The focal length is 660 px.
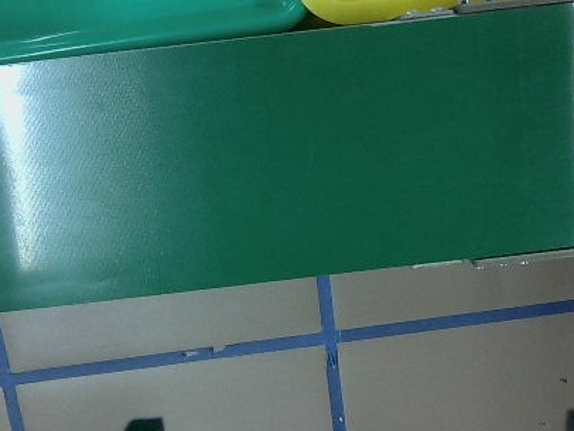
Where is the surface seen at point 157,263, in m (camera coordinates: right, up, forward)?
(-0.079, -0.029, 0.409)

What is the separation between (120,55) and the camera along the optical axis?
1.252 ft

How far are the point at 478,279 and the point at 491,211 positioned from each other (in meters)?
0.10

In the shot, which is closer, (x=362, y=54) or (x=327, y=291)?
(x=362, y=54)

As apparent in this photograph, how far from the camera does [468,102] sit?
38.6 centimetres

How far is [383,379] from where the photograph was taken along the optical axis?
0.51 meters

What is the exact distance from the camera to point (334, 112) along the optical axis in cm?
38.8

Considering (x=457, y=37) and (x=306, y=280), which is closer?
(x=457, y=37)

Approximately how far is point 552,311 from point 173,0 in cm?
35.7

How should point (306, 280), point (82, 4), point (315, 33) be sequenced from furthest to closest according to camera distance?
point (306, 280) > point (82, 4) > point (315, 33)

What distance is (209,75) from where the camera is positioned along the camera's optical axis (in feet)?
1.26

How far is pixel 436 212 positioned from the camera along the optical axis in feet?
1.31

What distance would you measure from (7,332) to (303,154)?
272 mm

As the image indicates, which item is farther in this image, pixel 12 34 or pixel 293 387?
pixel 293 387

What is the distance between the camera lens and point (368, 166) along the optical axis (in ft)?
1.29

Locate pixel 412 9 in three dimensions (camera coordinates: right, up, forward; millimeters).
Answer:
(80, 132, 413)

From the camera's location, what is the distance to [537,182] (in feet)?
1.30

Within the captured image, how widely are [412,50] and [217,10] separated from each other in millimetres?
142

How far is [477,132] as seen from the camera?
0.39 m

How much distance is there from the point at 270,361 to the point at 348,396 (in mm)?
67

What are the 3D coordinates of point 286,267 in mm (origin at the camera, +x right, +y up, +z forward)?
(0, -32, 408)

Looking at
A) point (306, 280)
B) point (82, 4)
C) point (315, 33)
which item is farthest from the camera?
point (306, 280)

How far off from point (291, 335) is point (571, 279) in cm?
21.5
